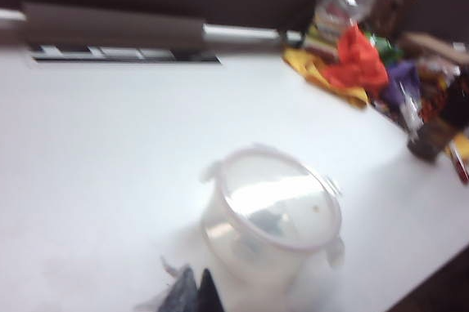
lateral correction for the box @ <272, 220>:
right
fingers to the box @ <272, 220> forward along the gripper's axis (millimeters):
255
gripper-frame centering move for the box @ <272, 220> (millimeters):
50 right and 208 down
